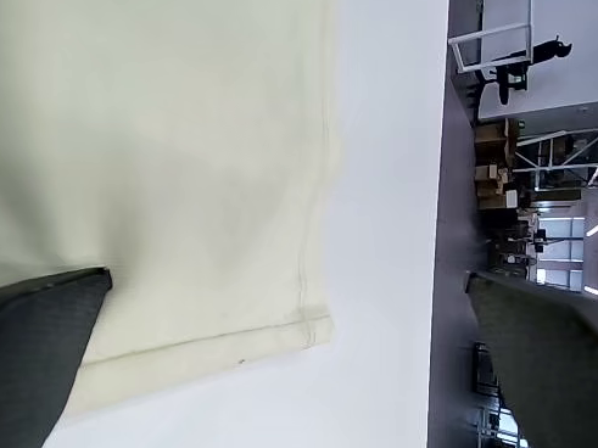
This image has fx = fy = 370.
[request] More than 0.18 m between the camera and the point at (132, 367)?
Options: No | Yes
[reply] No
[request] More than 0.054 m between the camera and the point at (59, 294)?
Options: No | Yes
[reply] Yes
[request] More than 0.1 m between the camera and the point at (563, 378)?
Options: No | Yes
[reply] No
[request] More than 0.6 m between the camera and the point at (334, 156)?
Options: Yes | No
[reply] No
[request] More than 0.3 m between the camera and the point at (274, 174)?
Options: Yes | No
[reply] No
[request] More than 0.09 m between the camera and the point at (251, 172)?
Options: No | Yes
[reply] Yes
